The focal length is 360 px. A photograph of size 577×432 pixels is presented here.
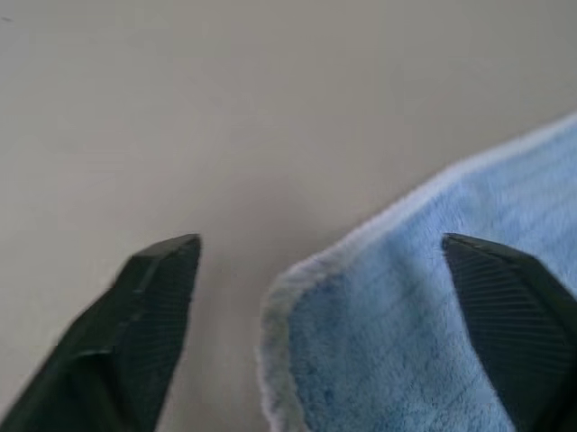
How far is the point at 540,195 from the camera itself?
0.157m

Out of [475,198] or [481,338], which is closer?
[481,338]

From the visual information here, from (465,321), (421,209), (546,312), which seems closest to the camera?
(546,312)

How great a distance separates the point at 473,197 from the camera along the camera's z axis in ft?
0.482

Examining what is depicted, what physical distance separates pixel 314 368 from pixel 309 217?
0.178 feet

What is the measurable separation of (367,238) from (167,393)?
81 millimetres

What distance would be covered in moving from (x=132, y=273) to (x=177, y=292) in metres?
0.015

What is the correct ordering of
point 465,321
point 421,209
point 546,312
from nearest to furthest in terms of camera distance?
point 546,312
point 465,321
point 421,209

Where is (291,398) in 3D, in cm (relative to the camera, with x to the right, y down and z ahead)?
(0.1, 4.7, 9.2)

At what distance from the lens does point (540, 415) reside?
64mm

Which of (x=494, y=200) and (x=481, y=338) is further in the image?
(x=494, y=200)

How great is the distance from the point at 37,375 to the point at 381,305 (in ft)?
0.301

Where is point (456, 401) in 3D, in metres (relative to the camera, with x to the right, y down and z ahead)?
(0.050, 0.056, 0.105)

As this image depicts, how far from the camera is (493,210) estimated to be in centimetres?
14.7

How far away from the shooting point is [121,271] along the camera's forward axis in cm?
7.1

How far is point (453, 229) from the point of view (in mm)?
136

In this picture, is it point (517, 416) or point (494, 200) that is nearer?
point (517, 416)

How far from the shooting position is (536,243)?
5.65 inches

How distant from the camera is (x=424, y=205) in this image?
0.458ft

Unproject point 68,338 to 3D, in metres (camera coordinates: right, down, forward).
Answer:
(-0.038, 0.021, 0.060)

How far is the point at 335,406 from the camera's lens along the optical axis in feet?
0.314

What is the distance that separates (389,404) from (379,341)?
0.017m

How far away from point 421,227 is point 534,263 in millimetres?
62
